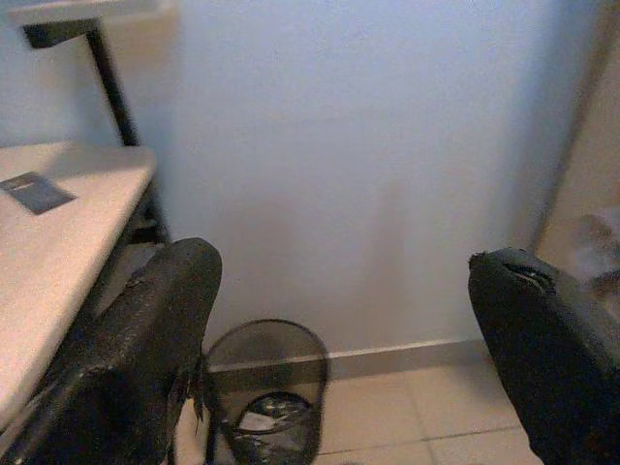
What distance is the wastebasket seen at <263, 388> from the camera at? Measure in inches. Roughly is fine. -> Close to 38 in.
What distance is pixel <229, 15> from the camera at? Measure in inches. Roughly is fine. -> Close to 21 in.
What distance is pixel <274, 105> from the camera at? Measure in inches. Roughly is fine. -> Close to 24 in.
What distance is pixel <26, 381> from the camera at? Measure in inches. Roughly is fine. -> Close to 11 in.
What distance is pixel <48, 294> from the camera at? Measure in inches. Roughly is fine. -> Close to 13 in.
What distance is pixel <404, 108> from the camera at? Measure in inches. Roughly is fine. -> Close to 25 in.
